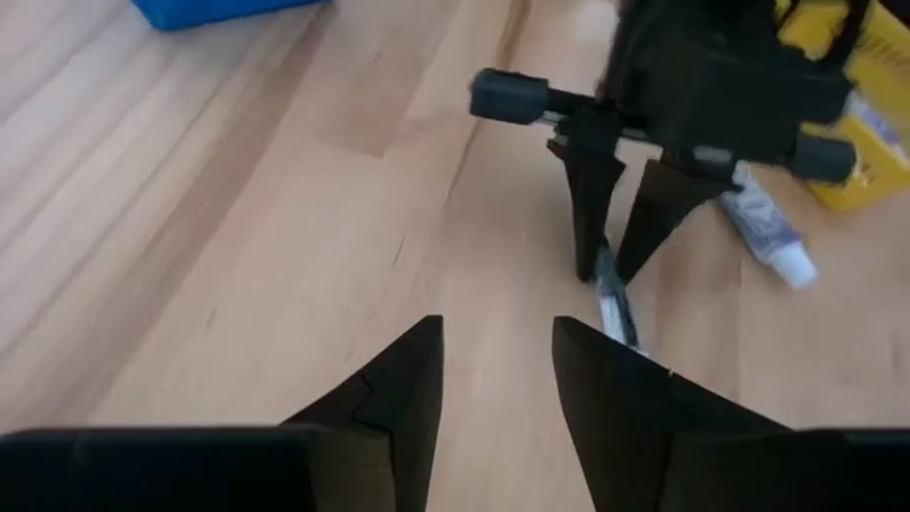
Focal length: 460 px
Under 10 cm from my fingertips to the small white toothpaste tube? Write 1 for yes and 0 for no.
0
